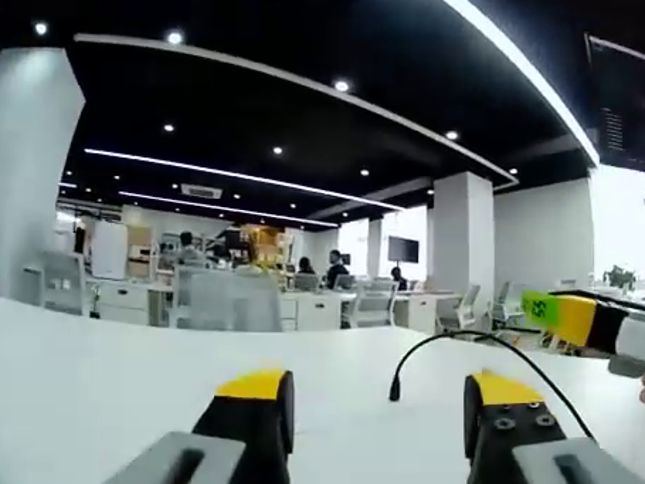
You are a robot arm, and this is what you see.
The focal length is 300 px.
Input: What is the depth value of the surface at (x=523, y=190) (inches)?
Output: ~169.7 in
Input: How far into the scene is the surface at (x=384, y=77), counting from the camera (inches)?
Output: ~103.4 in
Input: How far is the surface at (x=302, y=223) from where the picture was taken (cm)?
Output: ~589.3 cm
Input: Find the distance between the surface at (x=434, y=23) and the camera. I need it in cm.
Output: ~181.0 cm
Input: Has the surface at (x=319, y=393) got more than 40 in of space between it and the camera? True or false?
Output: False
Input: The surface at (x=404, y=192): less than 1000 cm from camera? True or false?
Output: True
